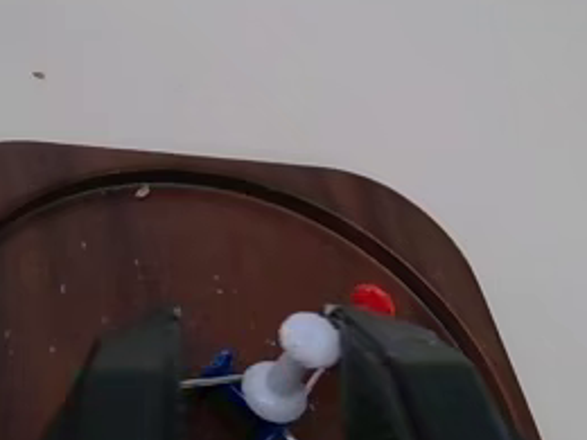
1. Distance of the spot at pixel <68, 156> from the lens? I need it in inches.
5.1 inches
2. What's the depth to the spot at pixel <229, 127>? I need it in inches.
6.6 inches
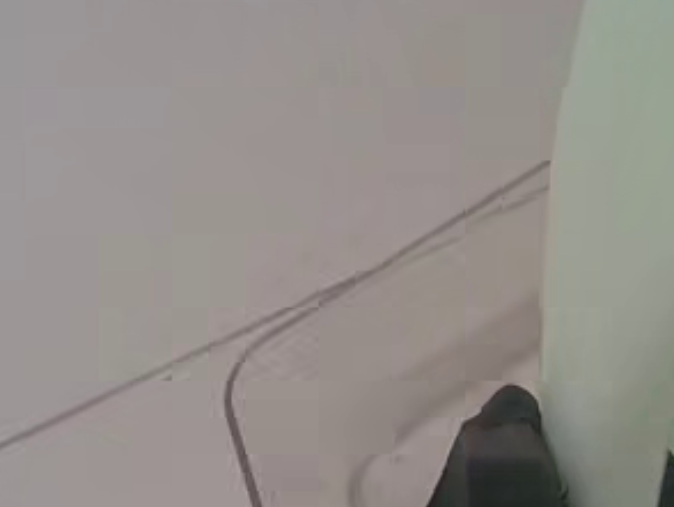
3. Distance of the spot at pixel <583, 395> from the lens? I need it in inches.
2.9 inches
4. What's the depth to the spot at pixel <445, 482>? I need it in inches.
2.9 inches
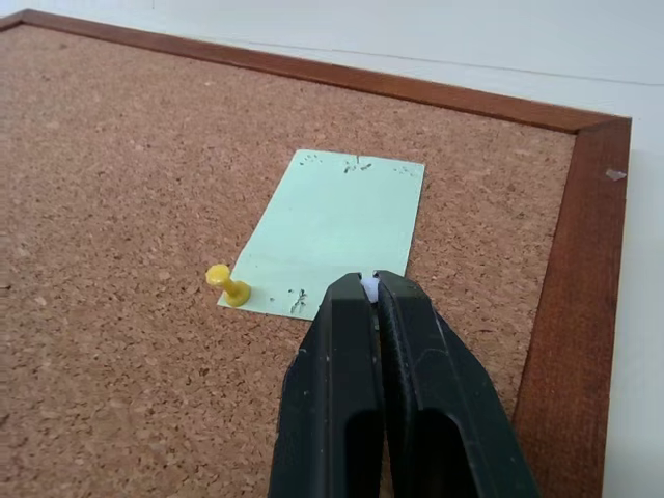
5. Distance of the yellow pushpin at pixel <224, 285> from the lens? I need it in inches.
4.2 inches
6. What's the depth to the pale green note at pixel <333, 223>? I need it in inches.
5.3 inches
